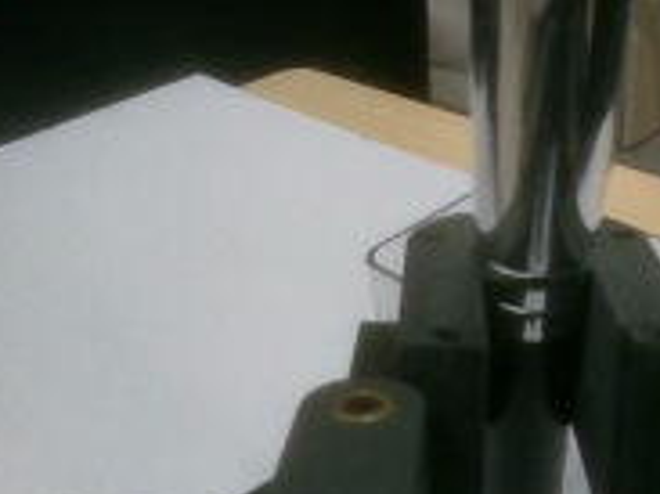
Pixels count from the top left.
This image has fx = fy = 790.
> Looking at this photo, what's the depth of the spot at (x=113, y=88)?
37.8in
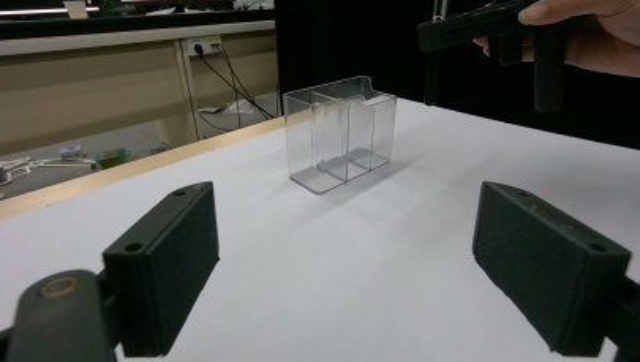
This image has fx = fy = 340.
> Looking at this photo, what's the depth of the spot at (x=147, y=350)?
2.7in
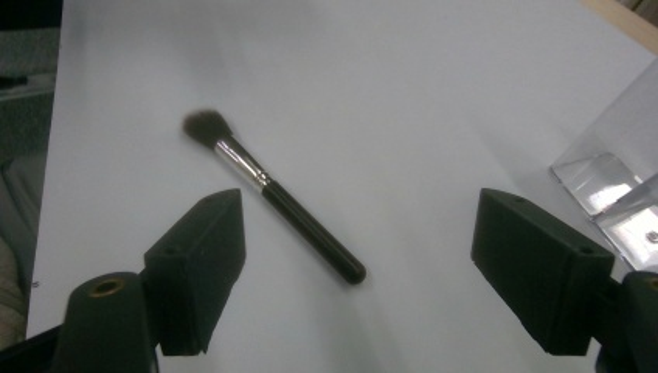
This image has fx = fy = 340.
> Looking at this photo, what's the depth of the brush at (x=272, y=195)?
7.8in
